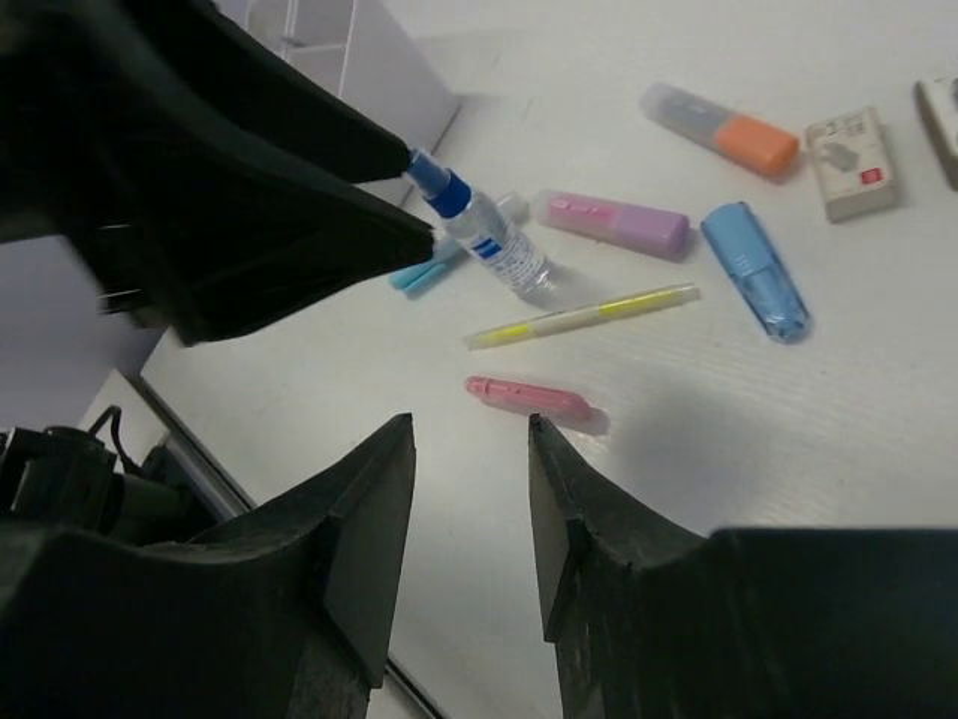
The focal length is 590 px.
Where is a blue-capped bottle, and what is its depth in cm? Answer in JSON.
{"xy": [473, 220], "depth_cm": 32.5}
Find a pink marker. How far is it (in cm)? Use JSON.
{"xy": [656, 232], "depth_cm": 33.3}
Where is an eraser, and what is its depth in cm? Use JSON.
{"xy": [846, 146], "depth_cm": 29.1}
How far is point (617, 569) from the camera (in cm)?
4.5
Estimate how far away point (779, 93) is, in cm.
34.4
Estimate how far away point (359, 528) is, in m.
0.094
